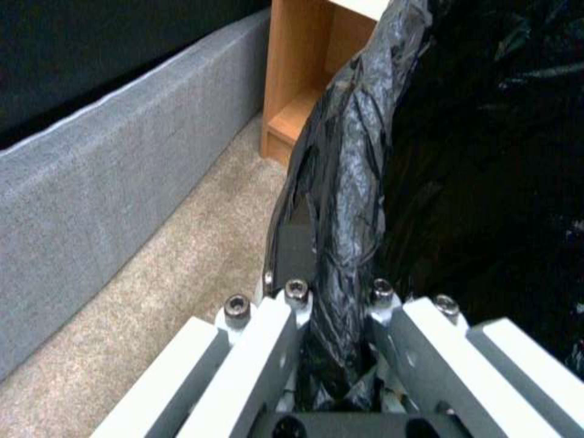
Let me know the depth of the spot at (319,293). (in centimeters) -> 9.7 centimeters
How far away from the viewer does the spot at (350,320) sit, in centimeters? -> 9.2 centimeters
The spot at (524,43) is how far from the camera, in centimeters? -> 16.2 centimeters
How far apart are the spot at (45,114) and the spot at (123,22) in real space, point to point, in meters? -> 0.126 meters
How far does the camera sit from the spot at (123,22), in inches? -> 14.8 inches
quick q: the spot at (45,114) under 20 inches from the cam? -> Yes
